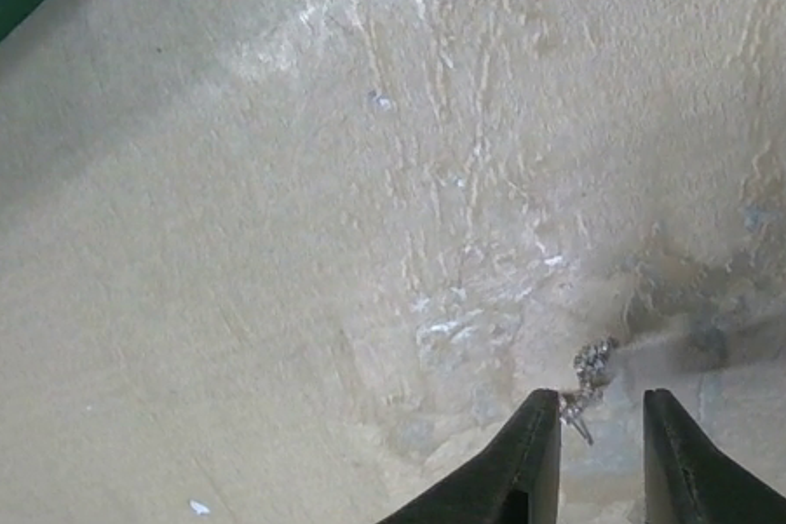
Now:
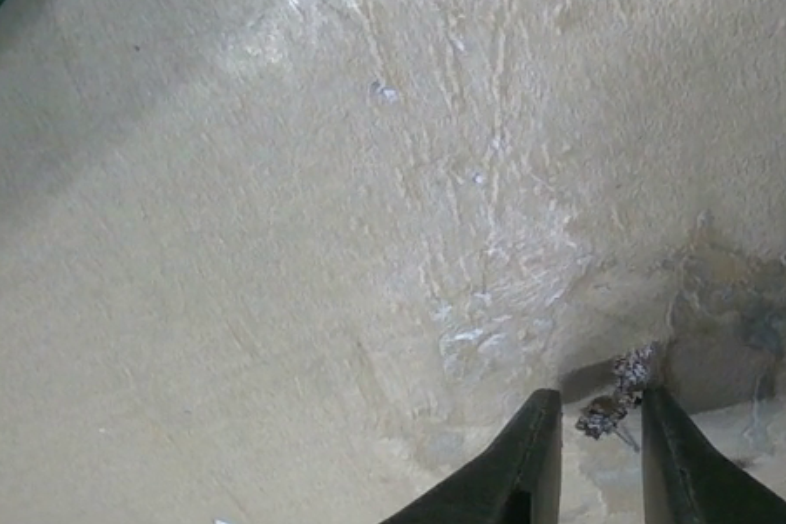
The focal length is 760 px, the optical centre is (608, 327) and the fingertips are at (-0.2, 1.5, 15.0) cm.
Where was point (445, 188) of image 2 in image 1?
[429, 190]
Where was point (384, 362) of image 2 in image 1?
[363, 350]
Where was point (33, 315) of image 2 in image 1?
[35, 293]
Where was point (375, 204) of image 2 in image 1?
[365, 201]
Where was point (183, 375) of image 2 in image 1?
[173, 355]
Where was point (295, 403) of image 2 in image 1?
[277, 386]
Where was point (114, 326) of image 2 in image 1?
[111, 306]
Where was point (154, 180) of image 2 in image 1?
[163, 170]
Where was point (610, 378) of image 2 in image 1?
[572, 372]
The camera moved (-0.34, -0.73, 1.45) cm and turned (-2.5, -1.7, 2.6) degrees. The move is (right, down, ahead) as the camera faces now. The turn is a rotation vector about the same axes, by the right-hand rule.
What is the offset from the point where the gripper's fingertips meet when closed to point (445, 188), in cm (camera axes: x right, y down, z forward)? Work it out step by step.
Same point in image 1: (429, 190)
Lens distortion: small
With the camera's turn undone = (429, 190) rotated by (2.5, 1.7, -2.6) degrees = (444, 164)
Parallax in y = 164 − 188 = -24 px
Pixels from centre = 164 − 327 = -163 px
Depth = (focal length × move down − pixels from centre × move ahead) / parallax = (760 × (-0.73) − (-163) × 1.45) / (-24) = (-554.8 − (-236.35)) / (-24) = -318.45 / (-24) = 13.3 cm
Right of the camera = (x − centre x) × depth / focal length = (445 − 608) × 13.3 / 760 = -2.9 cm
Down from the camera = (y − centre y) × depth / focal length = (188 − 327) × 13.3 / 760 = -2.4 cm
Offset = (right, down, depth) − fingertips = (-2.9, -2.4, 13.3) − (-0.2, 1.5, 15.0) = (-2.7, -3.9, -1.7) cm
Between the fingers? no
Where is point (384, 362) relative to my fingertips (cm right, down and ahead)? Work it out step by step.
Same point in image 1: (363, 350)
Lens distortion: small
With the camera's turn undone = (363, 350) rotated by (2.5, 1.7, -2.6) degrees = (388, 327)
Parallax in y = 327 − 362 = -35 px
Pixels from centre = 327 − 327 = 0 px
Depth = (focal length × move down − pixels from centre × move ahead) / parallax = (760 × (-0.73) − 0 × 1.45) / (-35) = (-554.8 − 0) / (-35) = -554.8 / (-35) = 15.9 cm
Right of the camera = (x − centre x) × depth / focal length = (384 − 608) × 15.9 / 760 = -4.7 cm
Down from the camera = (y − centre y) × depth / focal length = (362 − 327) × 15.9 / 760 = 0.7 cm
Offset = (right, down, depth) − fingertips = (-4.7, 0.7, 15.9) − (-0.2, 1.5, 15.0) = (-4.5, -0.8, 0.9) cm
Between the fingers? maybe
